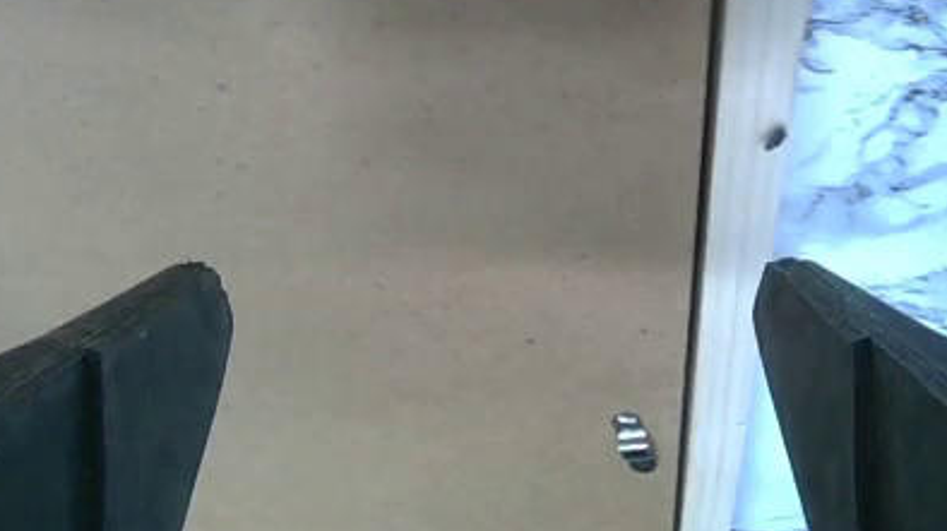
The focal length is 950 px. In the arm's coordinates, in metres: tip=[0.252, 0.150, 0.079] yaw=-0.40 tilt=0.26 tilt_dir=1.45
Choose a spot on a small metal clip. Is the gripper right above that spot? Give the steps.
Small metal clip: at (633, 443)
Where the gripper would land: (523, 71)
Gap right in the image ≈ 0.030 m
Gap up in the image ≈ -0.127 m
Image right, in the arm's axes = (cos(yaw), sin(yaw)) = (cos(-0.40), sin(-0.40)) = (0.921, -0.389)
Image up, in the arm's axes = (-sin(yaw), cos(yaw)) = (0.389, 0.921)
Move = gap right × image right + gap up × image up = 0.030 × (0.921, -0.389) + (-0.127) × (0.389, 0.921) = (-0.022, -0.129) m
Goal = tip + move = (0.252, 0.150) + (-0.022, -0.129) = (0.230, 0.021) m
Length of the move = √((-0.022)² + (-0.129)²) = 0.131 m
Lined up (within 0.02 m)? 0.131 ≥ 0.02, so no
